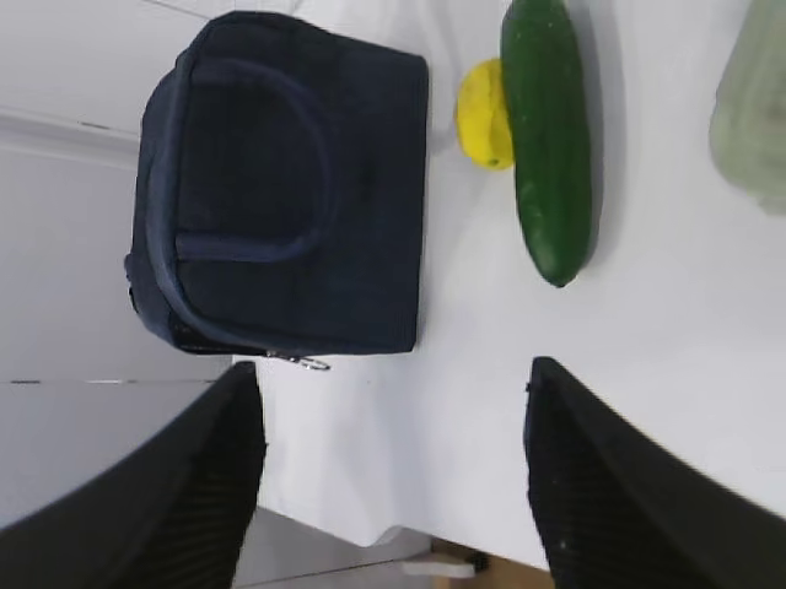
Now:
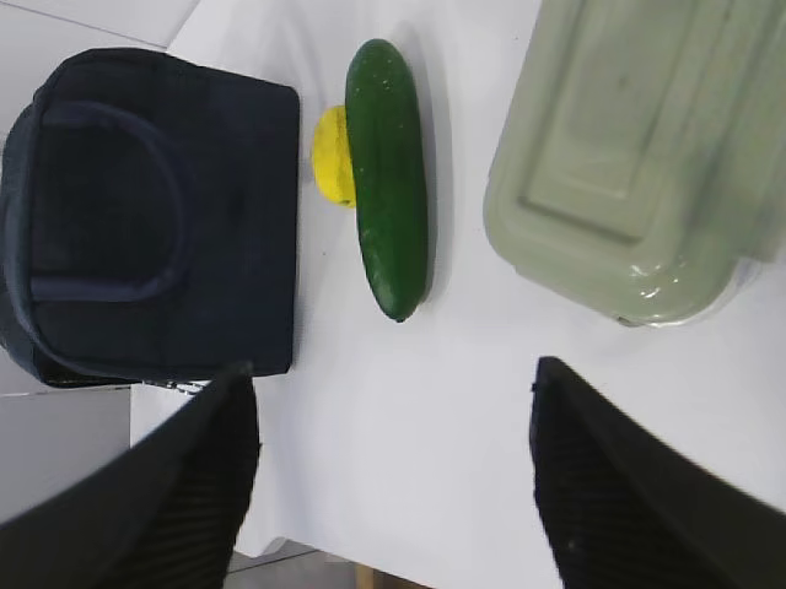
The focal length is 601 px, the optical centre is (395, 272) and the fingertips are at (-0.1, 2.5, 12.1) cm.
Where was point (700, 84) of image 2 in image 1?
out of view
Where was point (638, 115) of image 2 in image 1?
out of view
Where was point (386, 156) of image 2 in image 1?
[552, 104]
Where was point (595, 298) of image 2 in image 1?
out of view
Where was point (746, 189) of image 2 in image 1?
out of view
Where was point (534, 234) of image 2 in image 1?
out of view
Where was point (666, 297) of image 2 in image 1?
out of view
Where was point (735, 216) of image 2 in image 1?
out of view
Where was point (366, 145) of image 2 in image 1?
[529, 92]
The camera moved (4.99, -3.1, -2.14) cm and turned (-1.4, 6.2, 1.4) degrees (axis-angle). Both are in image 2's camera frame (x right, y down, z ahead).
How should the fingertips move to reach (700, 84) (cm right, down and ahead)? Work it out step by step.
In image 1: out of view, so can't triangulate
Depth by eye ≈ 17.4 cm
Right of the camera = (x - centre x) × depth / focal length = (700 - 395) × 17.4 / 601 = 8.8 cm
Down from the camera = (y - centre y) × depth / focal length = (84 - 272) × 17.4 / 601 = -5.4 cm
Offset = (right, down, depth) - fingertips = (8.8, -5.4, 17.4) - (-0.1, 2.5, 12.1) = (8.9, -7.9, 5.3) cm
Would closing now pinch that exact spot? no
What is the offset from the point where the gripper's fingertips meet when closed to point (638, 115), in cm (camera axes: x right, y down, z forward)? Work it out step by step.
In image 1: out of view, so can't triangulate
Depth by eye ≈ 19.0 cm
Right of the camera = (x - centre x) × depth / focal length = (638 - 395) × 19.0 / 601 = 7.7 cm
Down from the camera = (y - centre y) × depth / focal length = (115 - 272) × 19.0 / 601 = -5.0 cm
Offset = (right, down, depth) - fingertips = (7.7, -5.0, 19.0) - (-0.1, 2.5, 12.1) = (7.8, -7.5, 6.9) cm
Would closing now pinch that exact spot? no
